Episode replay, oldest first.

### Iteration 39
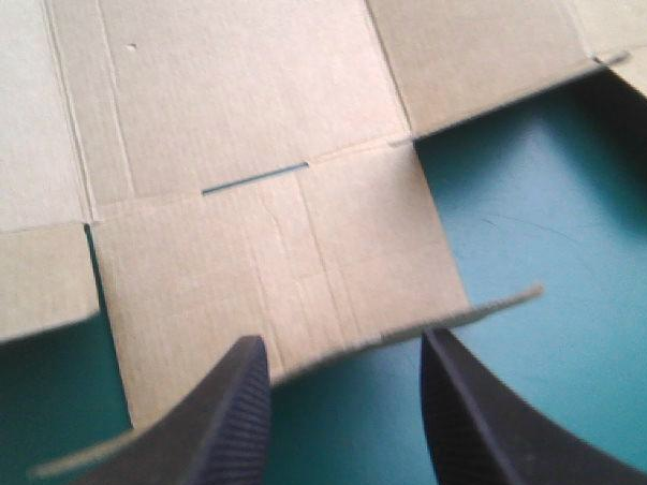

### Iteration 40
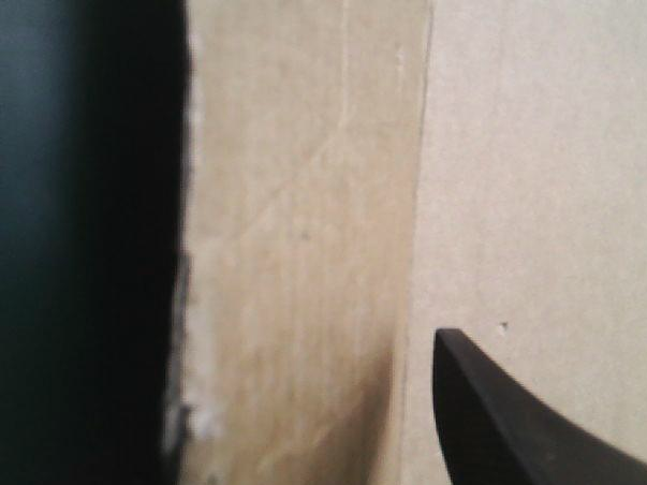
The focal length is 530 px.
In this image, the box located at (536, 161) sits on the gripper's right.
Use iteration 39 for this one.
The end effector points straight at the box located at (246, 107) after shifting 5.1 cm left and 3.2 cm up.
